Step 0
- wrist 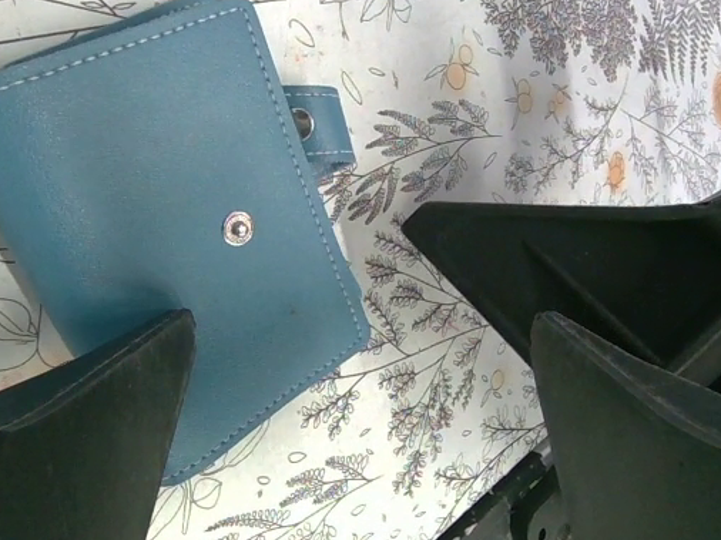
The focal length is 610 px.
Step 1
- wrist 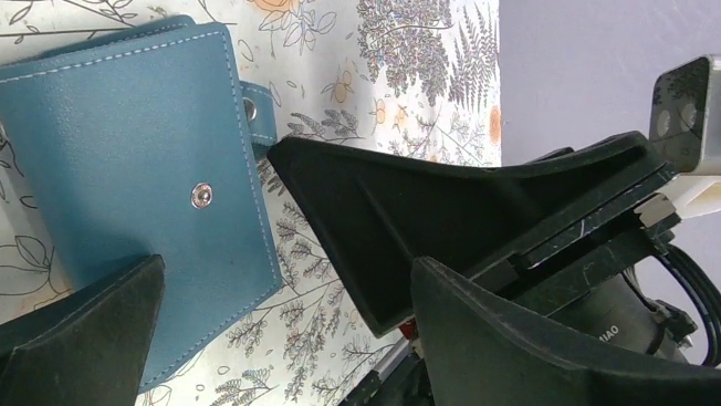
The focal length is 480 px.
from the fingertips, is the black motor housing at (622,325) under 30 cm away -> Yes.
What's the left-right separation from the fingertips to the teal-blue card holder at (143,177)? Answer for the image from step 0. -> 4.9 cm left.
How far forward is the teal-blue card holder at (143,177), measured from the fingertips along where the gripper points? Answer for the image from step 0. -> 1.7 cm.
